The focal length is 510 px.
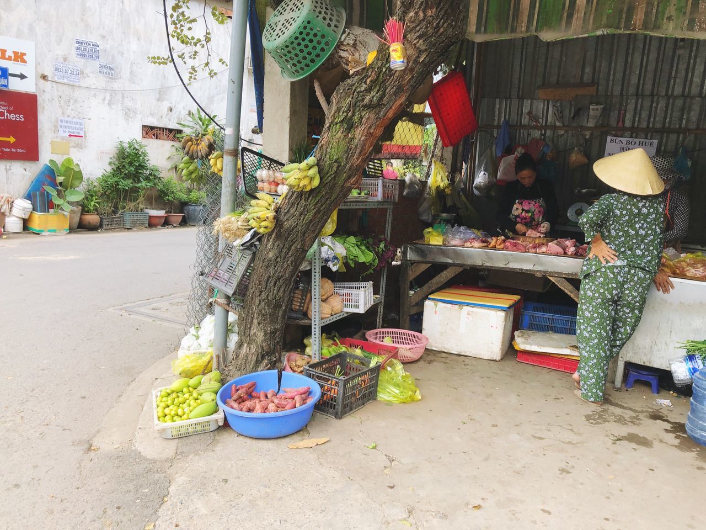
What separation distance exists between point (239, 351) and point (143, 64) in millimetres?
13087

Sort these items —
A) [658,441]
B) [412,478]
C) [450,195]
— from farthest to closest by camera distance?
1. [450,195]
2. [658,441]
3. [412,478]

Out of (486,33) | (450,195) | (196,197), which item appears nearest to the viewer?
(486,33)

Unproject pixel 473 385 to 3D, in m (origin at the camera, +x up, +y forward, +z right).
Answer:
(-1.06, 4.50, 1.07)

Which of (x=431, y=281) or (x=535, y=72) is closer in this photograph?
(x=431, y=281)

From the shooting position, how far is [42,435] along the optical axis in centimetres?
345

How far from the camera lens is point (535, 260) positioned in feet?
16.1

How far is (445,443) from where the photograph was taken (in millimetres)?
3463

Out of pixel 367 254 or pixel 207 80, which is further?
pixel 207 80

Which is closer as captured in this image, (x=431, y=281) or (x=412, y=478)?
(x=412, y=478)

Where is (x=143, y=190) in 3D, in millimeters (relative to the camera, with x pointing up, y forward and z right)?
(2113, 14367, -5934)

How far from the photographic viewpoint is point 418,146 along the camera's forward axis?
6.84 m

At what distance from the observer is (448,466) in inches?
125

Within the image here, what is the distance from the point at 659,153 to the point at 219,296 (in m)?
6.11

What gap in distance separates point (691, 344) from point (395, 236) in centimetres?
320

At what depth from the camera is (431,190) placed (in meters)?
6.77

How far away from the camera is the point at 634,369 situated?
4594 millimetres

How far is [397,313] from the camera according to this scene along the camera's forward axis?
642 centimetres

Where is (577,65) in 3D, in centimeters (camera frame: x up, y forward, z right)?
(276, 704, 311)

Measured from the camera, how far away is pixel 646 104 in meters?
6.79

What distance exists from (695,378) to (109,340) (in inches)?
207

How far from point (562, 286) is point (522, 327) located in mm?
906

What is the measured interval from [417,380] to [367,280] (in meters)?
1.47
